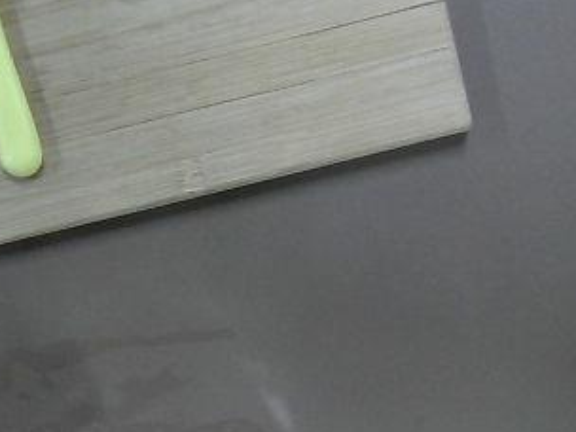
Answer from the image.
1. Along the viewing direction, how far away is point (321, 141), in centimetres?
Roughly 44.4 centimetres from the viewpoint.
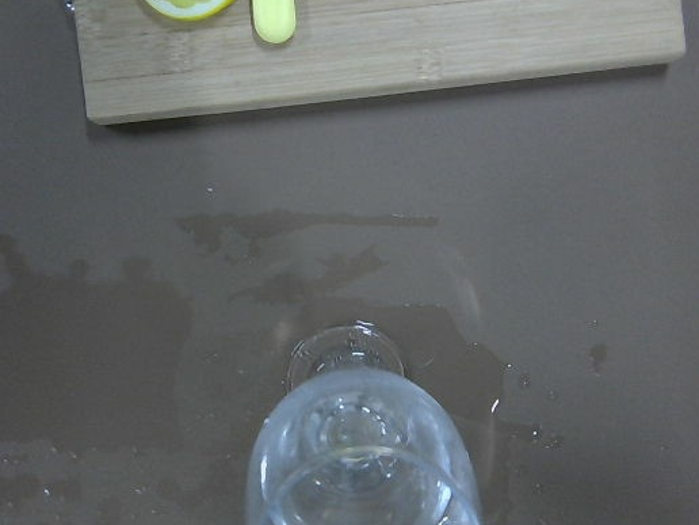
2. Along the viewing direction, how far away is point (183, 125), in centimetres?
Roughly 35.2 centimetres from the viewpoint.
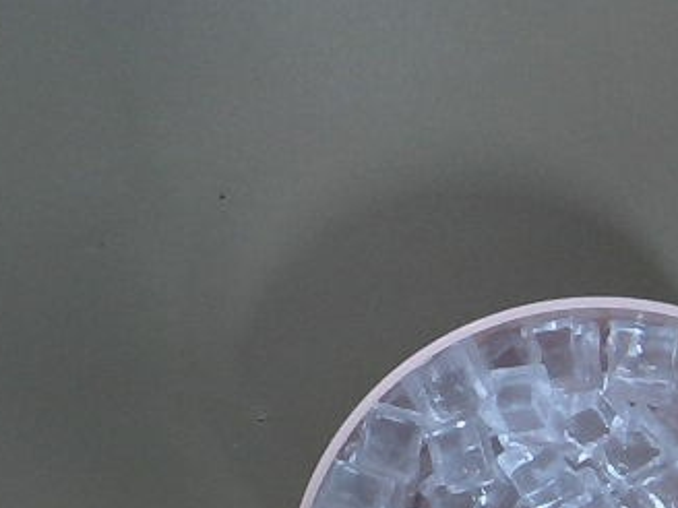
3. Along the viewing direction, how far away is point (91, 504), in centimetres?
Roughly 40.0 centimetres from the viewpoint.
